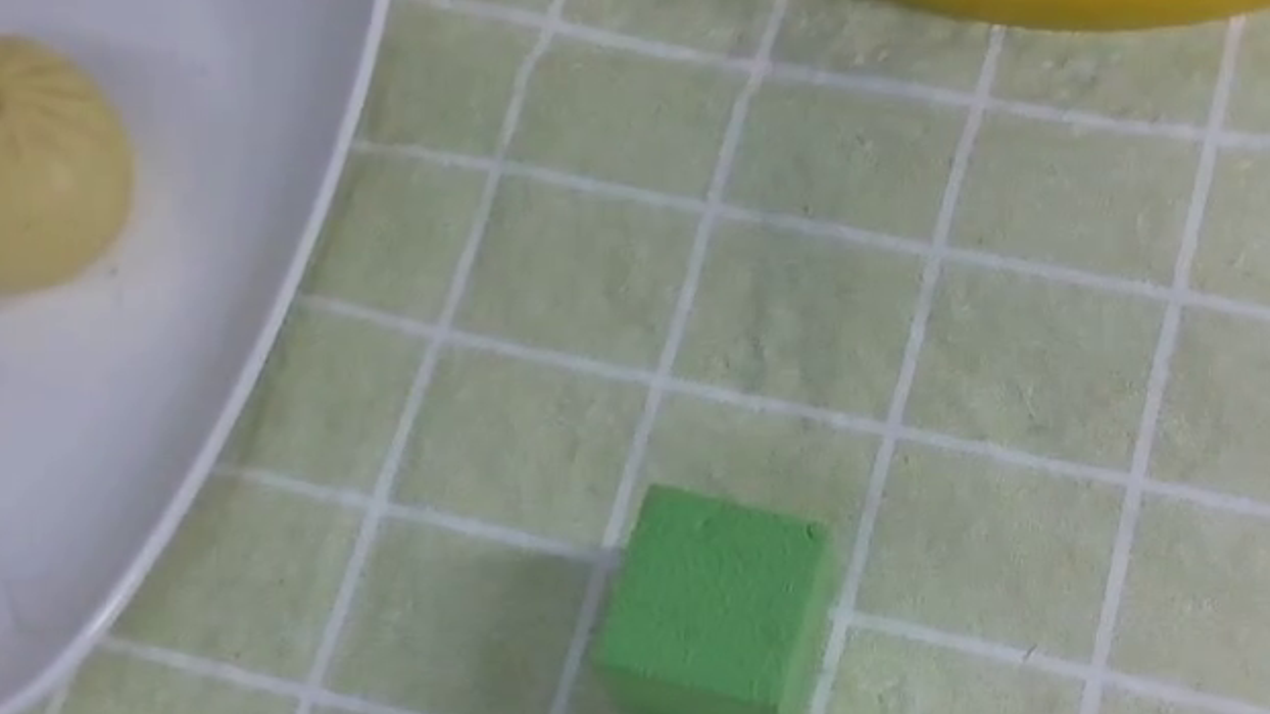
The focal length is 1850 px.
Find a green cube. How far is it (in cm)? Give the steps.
Pixel: (709, 639)
Edges: (613, 592), (820, 643)
Span in pixels = √((820 - 613)² + (643 - 592)²) = 213 px
Real span ≈ 3.8 cm
Distance from the camera = focal length · real span / span in pixels = 1850 · 3.8 / 213 = 33.0 cm
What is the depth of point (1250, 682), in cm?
34.3
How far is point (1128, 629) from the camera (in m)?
0.350
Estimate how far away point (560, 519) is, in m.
0.371
